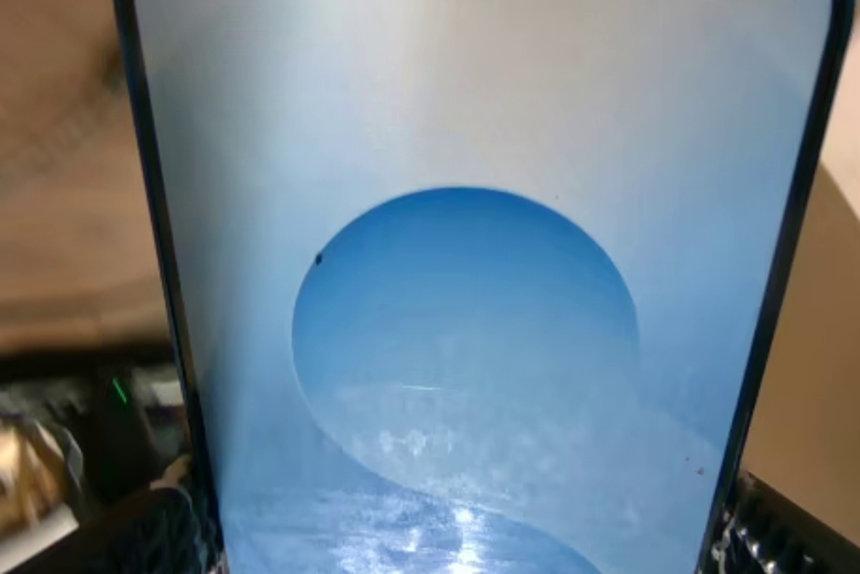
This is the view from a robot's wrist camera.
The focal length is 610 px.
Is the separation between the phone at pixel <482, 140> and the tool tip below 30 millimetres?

no

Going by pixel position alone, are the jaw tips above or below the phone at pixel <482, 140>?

below

